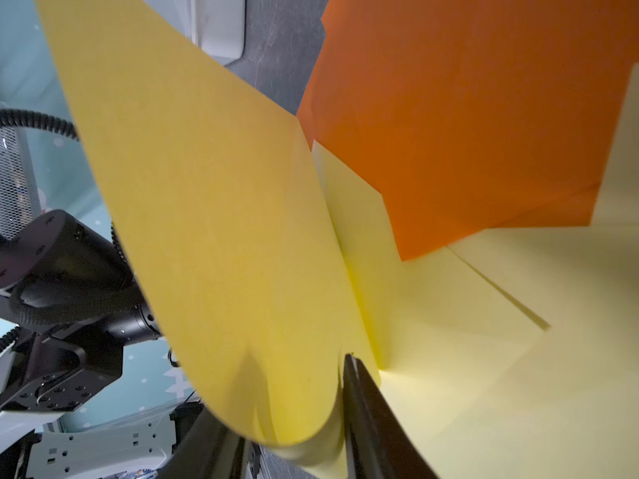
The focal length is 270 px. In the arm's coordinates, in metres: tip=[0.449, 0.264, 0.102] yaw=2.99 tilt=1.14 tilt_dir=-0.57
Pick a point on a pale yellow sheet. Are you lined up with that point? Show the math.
Pale yellow sheet: pixel (580, 413)
Where the gripper would land if lowered straight down: (452, 334)
Offset right in the picture ≈ 0.046 m
Offset up in the picture ≈ -0.007 m
Picture right, in the arm's axes = (cos(yaw), sin(yaw)) = (cos(2.99), sin(2.99)) = (-0.989, 0.151)
Picture up, in the arm's axes = (-sin(yaw), cos(yaw)) = (-0.151, -0.989)
Move = offset right × picture right + offset up × picture up = 0.046 × (-0.989, 0.151) + (-0.007) × (-0.151, -0.989) = (-0.044, 0.014) m
Target = tip + move = (0.449, 0.264) + (-0.044, 0.014) = (0.405, 0.278) m
Distance to move = √((-0.044)² + 0.014²) = 0.046 m
Lined up (within 0.02 m)? 0.046 ≥ 0.02, so no
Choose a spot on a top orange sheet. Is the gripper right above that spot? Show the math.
Top orange sheet: pixel (463, 100)
Where the gripper would land if lowered straight down: (452, 334)
Offset right in the picture ≈ 0.002 m
Offset up in the picture ≈ 0.105 m
Picture right, in the arm's axes = (cos(yaw), sin(yaw)) = (cos(2.99), sin(2.99)) = (-0.989, 0.151)
Picture up, in the arm's axes = (-sin(yaw), cos(yaw)) = (-0.151, -0.989)
Move = offset right × picture right + offset up × picture up = 0.002 × (-0.989, 0.151) + 0.105 × (-0.151, -0.989) = (-0.018, -0.104) m
Target = tip + move = (0.449, 0.264) + (-0.018, -0.104) = (0.431, 0.160) m
Distance to move = √((-0.018)² + (-0.104)²) = 0.106 m
Lined up (within 0.02 m)? 0.106 ≥ 0.02, so no
